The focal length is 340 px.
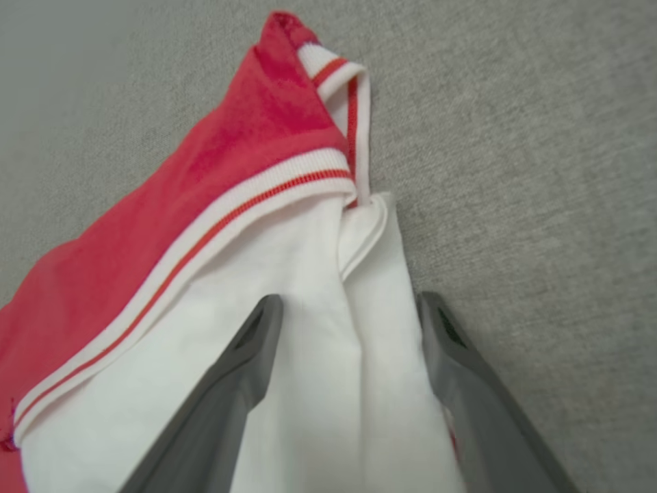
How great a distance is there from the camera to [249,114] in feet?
0.37

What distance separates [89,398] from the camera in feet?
0.44

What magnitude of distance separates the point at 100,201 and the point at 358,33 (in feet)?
0.49

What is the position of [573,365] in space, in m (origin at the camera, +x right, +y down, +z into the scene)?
(0.052, 0.025, 0.066)

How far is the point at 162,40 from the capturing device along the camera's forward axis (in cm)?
20.3

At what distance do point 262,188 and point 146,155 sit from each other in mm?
99

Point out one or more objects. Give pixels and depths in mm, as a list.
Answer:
- white sleeve [318,383]: 89 mm

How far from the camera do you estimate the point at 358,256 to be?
9.2cm

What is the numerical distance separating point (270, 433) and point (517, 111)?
109 millimetres

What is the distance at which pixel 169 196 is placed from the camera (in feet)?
0.43

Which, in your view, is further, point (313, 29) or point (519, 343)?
point (313, 29)

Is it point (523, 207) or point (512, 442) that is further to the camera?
point (523, 207)

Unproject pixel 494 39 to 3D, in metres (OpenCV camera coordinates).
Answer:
(0.045, -0.056, 0.092)

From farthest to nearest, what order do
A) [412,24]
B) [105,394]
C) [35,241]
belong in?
[35,241] > [105,394] > [412,24]

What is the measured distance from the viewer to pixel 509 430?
0.190 ft

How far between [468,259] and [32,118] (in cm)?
40.4

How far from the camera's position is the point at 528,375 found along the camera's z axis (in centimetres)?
7.0

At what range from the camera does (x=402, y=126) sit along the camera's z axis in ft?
0.33
